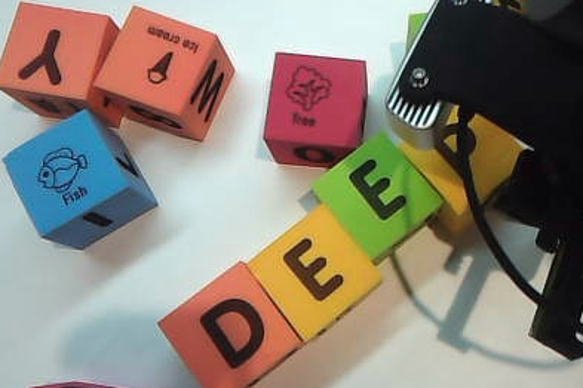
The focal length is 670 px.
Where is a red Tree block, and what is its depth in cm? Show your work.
Position in the image: (316, 107)
Edge pixels: (309, 166), (321, 57)
Size in pixels = sqrt((321 - 309)**2 + (166 - 57)**2) = 110 px
Physical size ~ 6.5 cm
Depth = focal length * physical size / size in pixels = 670 * 6.5 / 110 = 39.6 cm
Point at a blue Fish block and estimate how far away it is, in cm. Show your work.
Position in the image: (79, 178)
Edge pixels: (46, 130), (107, 234)
Size in pixels = sqrt((107 - 46)**2 + (234 - 130)**2) = 121 px
Physical size ~ 6.6 cm
Depth = focal length * physical size / size in pixels = 670 * 6.6 / 121 = 36.5 cm
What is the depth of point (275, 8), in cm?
43.1
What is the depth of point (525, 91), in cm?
25.9
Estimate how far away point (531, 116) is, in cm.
25.7
